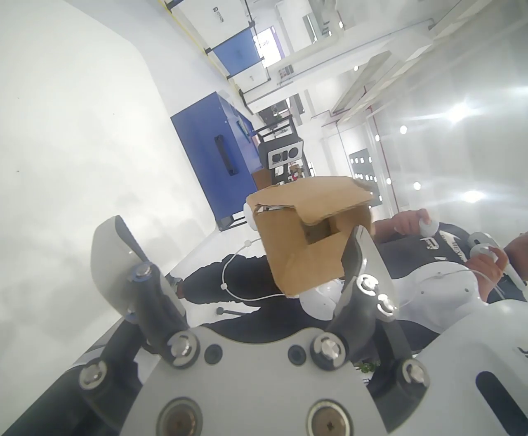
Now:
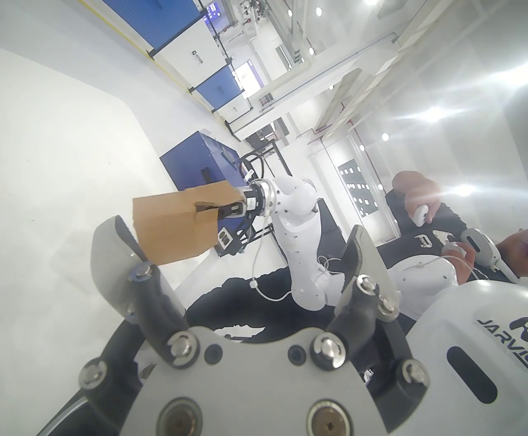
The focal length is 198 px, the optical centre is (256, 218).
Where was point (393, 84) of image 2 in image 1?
[421, 74]
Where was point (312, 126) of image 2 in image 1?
[329, 107]
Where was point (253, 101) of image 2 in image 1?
[272, 72]
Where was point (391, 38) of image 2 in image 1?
[428, 24]
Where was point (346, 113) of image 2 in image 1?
[367, 98]
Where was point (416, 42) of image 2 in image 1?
[452, 33]
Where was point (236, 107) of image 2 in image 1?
[253, 76]
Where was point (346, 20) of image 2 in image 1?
out of view
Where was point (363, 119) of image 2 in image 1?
[383, 108]
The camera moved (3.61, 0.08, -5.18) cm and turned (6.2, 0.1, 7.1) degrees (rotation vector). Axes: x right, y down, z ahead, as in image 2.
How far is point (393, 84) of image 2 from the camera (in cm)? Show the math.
Match in image 1: (421, 74)
Lens distortion: too large to triangulate
Depth by eye ≈ 486.7 cm
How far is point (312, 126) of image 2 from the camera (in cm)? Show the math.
Match in image 1: (329, 107)
Lens distortion: small
Without the rotation = (329, 107) rotated by (-6.2, -0.1, -7.1) degrees = (312, 126)
Parallax in x = 312 − 312 = 0 px, too small to triangulate
Depth by eye ≈ 707.6 cm
